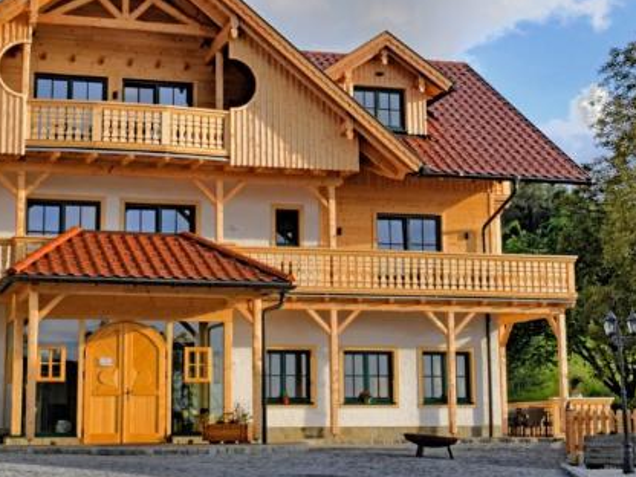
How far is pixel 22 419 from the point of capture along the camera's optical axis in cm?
2586

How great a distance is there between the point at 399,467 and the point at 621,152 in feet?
52.5

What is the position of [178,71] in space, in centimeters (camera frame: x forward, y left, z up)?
(2996, 302, 361)

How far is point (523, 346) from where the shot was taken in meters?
50.3

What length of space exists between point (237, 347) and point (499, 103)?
9811mm

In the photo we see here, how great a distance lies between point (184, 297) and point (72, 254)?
217 centimetres

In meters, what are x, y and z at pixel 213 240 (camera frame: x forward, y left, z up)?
(28.63, 2.14, -0.04)

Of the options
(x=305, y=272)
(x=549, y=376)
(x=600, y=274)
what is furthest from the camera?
(x=549, y=376)

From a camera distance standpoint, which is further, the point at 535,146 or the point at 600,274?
the point at 600,274

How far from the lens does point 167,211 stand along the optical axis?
29.4 metres

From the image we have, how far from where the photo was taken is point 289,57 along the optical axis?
29044 millimetres

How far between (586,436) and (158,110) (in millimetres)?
10421

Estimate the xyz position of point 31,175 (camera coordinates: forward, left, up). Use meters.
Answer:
(28.22, 5.80, 1.29)

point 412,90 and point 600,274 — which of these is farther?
point 600,274

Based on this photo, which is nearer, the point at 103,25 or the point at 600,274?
the point at 103,25

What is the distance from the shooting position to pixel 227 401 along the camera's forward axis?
87.0 ft

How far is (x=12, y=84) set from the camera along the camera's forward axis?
28.8m

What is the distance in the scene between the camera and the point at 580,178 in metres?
31.1

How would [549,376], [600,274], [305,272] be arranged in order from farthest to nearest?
1. [549,376]
2. [600,274]
3. [305,272]

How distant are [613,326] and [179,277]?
780 centimetres

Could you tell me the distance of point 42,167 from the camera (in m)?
28.1

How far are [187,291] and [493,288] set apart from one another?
768cm

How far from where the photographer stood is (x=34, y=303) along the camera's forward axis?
80.1ft
